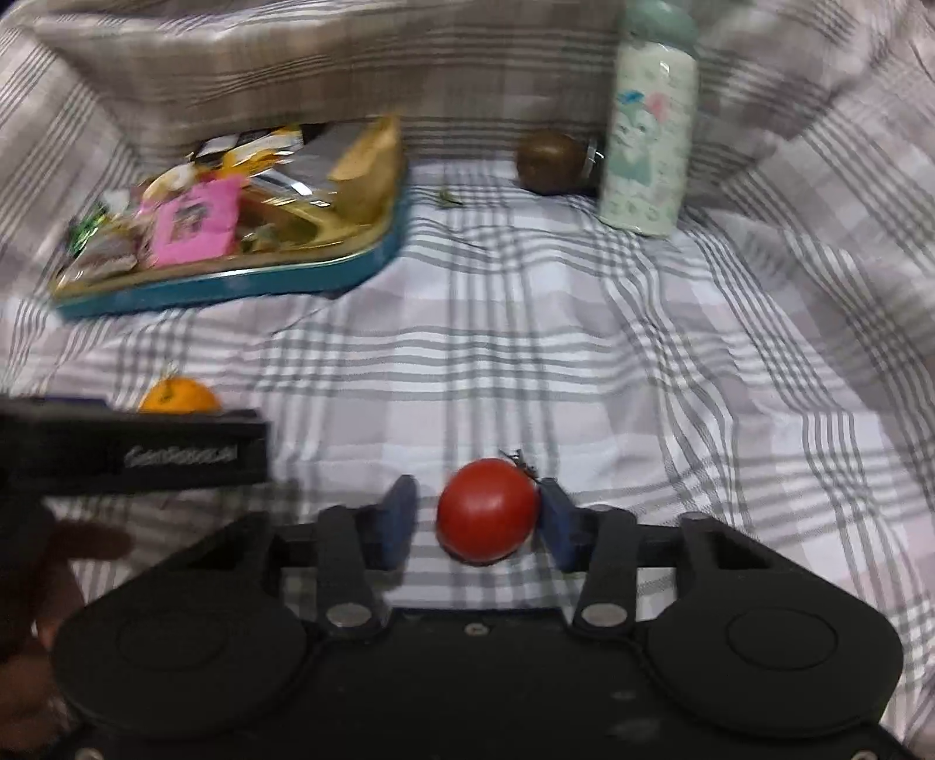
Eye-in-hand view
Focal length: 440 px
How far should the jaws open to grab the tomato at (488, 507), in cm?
Around 3.0 cm
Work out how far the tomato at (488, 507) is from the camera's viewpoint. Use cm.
Around 12.6 cm
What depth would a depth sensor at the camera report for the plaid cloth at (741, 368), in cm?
Around 21.8 cm
